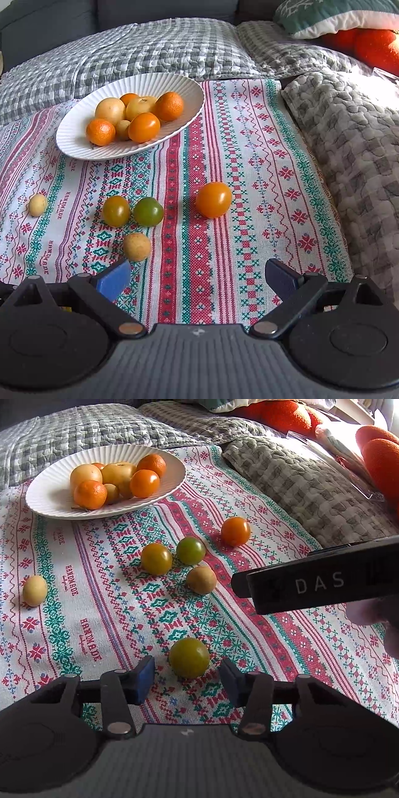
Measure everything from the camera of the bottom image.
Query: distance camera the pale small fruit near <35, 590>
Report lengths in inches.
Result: 6.4
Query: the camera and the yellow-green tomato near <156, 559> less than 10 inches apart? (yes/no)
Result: Yes
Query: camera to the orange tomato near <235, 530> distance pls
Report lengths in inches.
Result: 9.3
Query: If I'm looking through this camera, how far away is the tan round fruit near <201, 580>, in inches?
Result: 7.6
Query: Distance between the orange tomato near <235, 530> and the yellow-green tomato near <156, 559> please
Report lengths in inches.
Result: 3.7
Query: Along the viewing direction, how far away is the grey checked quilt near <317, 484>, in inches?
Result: 11.6
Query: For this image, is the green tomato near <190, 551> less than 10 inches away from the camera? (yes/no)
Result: Yes
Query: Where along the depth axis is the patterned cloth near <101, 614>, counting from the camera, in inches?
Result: 7.1
